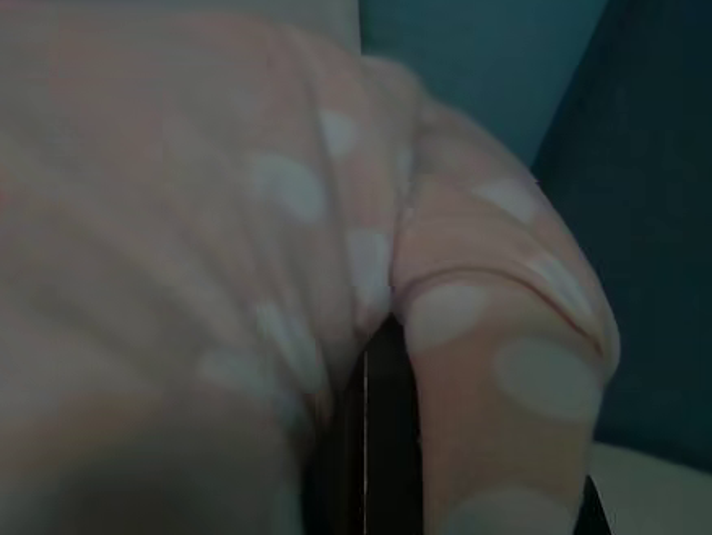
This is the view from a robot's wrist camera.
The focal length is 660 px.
### Give the 3D distance separating the point at <363, 330> and the point at <226, 231>. In cm, please. Roughly is fine. Answer in a sentence.
Between the point at <363, 330> and the point at <226, 231>, the distance is 2 centimeters.

### Where along the depth axis is the point at <226, 231>, counting from the camera? In cm, please. Roughly is fine. Answer in a sentence.
From where the picture was taken, the point at <226, 231> is about 9 centimeters away.

### Who's farther from the camera here, the point at <363, 330> or the point at <83, 482>? Answer in a sentence.
From the camera's viewpoint, the farther of the point at <363, 330> and the point at <83, 482> is the point at <363, 330>.

### Which is more close to camera, the point at <160, 39> or the point at <621, 134>? Answer in a sentence.
The point at <160, 39> and the point at <621, 134> differ in depth, and the closer of them is the point at <160, 39>.

### From where this photo was taken, how far away is the point at <252, 285>? In cm, please. Roughly is fine. Tell me briefly.
The depth of the point at <252, 285> is 8 centimeters.

### What's the camera depth reading for the point at <171, 348>? In cm, please. Roughly is fine. Answer in a sentence.
As far as I can tell, the point at <171, 348> is 7 centimeters from the camera.

